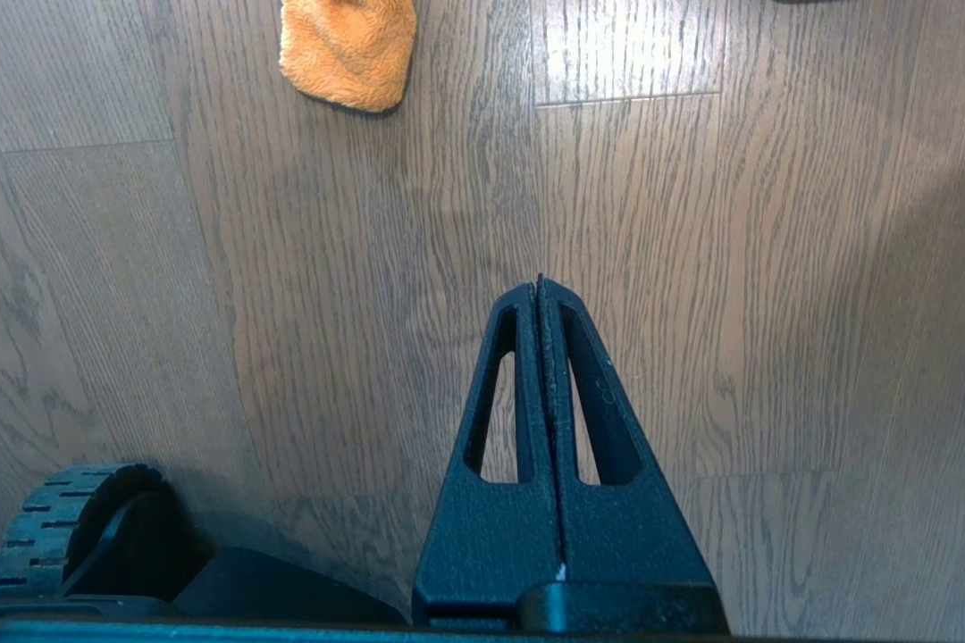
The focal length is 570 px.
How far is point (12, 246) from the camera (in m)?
0.43
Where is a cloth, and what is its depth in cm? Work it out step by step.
Location: (349, 49)
Endpoints: (279, 57), (411, 57)
Span in pixels = 411 − 279 = 132 px
Actual span ≈ 8.8 cm
Distance from the camera = focal length × actual span / span in pixels = 570 × 8.8 / 132 = 38.0 cm
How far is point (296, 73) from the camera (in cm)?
37.1
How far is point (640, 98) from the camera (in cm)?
38.5
